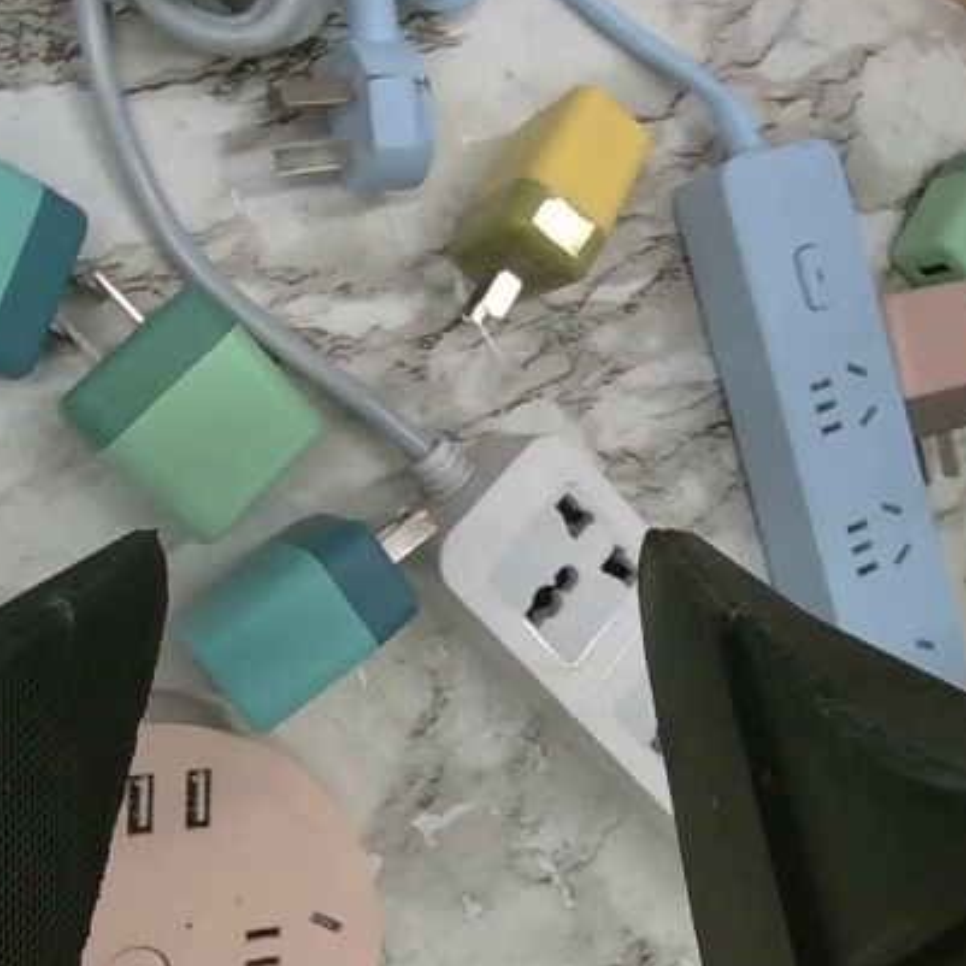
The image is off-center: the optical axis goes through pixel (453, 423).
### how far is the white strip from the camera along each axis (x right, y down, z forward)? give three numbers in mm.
25, 42, 260

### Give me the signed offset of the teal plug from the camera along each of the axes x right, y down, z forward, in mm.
-33, 42, 221

